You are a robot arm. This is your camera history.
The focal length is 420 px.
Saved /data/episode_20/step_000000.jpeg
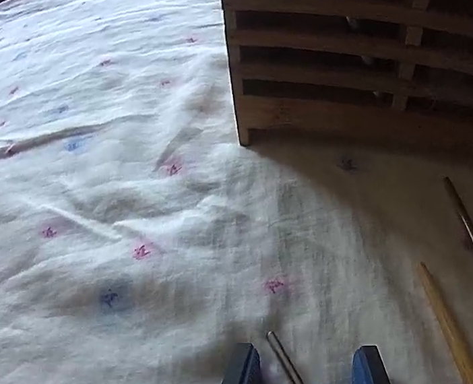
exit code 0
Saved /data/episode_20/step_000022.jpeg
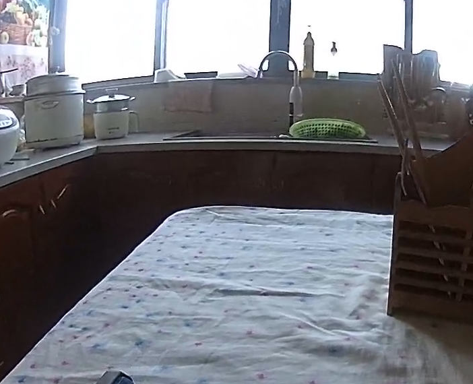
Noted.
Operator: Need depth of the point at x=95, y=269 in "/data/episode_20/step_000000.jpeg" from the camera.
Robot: 5.9 inches
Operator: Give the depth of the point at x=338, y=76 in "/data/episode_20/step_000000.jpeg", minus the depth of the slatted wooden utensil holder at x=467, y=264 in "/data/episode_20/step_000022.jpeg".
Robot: -6.8 inches
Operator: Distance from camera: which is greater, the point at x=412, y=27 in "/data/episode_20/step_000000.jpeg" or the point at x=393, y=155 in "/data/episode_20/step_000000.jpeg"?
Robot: the point at x=393, y=155 in "/data/episode_20/step_000000.jpeg"
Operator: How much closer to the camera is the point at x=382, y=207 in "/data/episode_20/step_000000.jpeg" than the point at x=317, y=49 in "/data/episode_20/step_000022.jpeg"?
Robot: 70.7 inches
